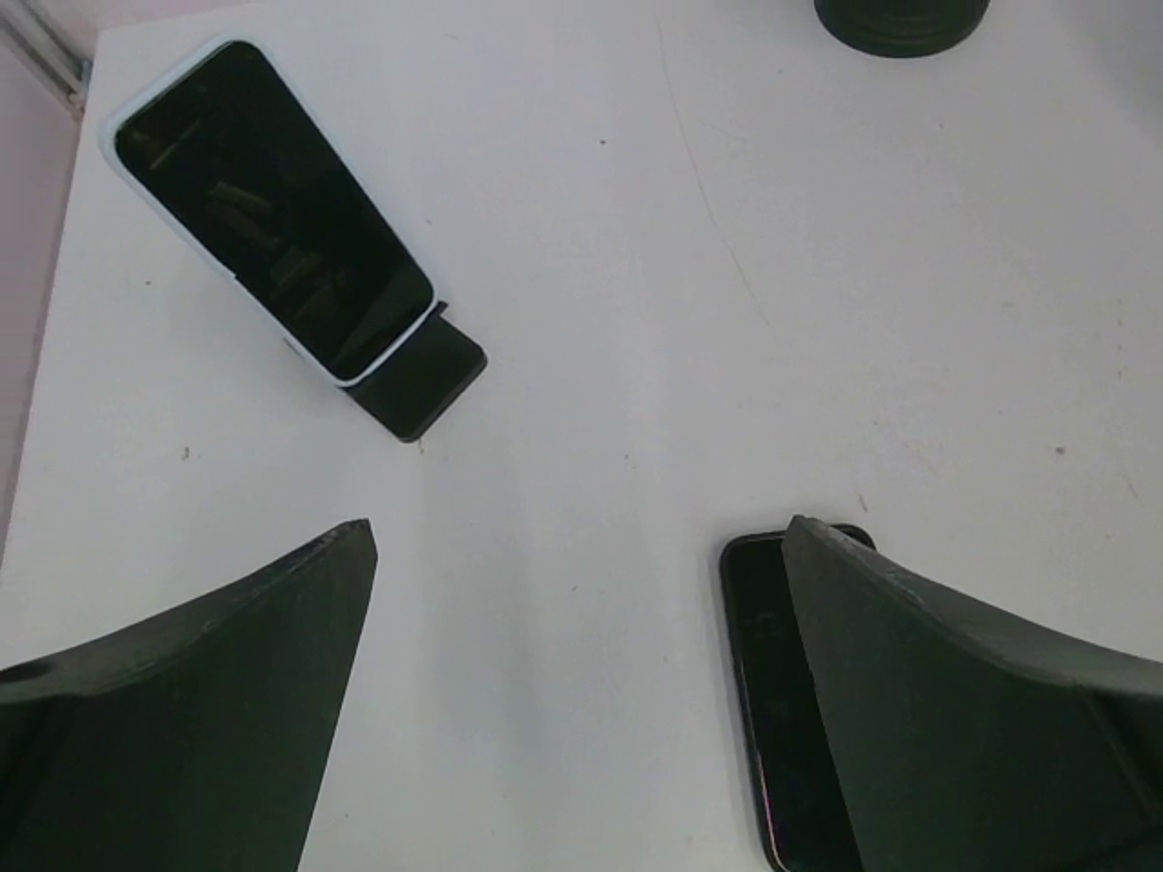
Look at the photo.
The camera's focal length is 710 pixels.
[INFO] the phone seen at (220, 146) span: 14.7 centimeters.
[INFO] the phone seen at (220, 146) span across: 7.0 centimeters.
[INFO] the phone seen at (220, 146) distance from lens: 27.9 centimeters.
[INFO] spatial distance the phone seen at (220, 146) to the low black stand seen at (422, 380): 15.8 centimeters.
